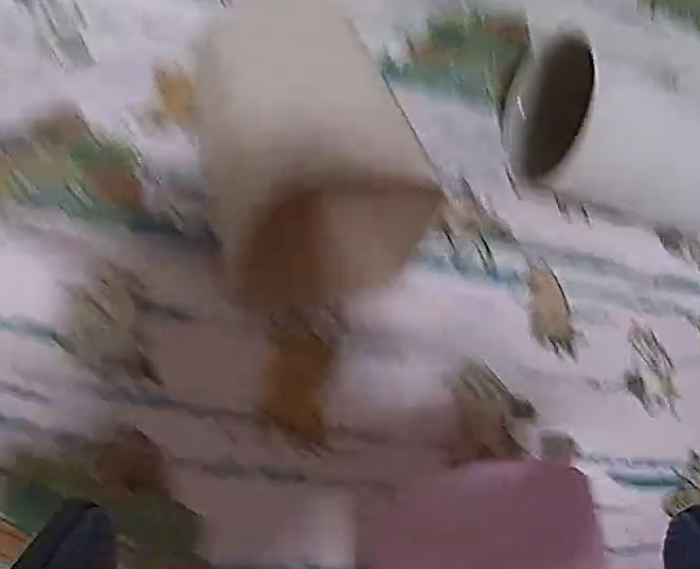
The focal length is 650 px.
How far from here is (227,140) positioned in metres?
0.208

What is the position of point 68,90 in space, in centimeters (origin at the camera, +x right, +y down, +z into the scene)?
(-12.7, -8.8, 26.6)

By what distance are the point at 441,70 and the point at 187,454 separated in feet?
0.806

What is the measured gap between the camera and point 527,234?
11.67 inches

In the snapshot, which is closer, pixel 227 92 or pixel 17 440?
pixel 17 440

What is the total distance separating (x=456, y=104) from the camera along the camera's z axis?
339 mm

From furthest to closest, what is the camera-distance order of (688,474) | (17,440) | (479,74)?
1. (479,74)
2. (688,474)
3. (17,440)

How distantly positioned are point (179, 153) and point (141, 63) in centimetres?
6.3

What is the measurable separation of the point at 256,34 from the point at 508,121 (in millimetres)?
162

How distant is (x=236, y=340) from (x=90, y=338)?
5.0 cm

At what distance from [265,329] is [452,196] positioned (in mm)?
118

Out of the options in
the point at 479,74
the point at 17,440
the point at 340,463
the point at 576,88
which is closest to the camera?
the point at 17,440

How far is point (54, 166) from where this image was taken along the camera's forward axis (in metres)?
0.240

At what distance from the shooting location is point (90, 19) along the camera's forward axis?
0.292 meters

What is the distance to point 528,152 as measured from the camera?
12.66 inches

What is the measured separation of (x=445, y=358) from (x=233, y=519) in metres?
0.097

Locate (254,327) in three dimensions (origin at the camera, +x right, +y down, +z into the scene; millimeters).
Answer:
(-33, 15, 221)

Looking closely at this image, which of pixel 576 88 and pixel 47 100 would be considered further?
pixel 576 88

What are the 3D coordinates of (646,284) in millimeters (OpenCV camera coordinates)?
(148, -1, 302)

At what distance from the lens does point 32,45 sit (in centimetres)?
27.4

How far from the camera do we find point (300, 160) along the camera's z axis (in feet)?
0.610

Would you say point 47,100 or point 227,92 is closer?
point 227,92

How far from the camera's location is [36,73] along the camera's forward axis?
0.872 feet
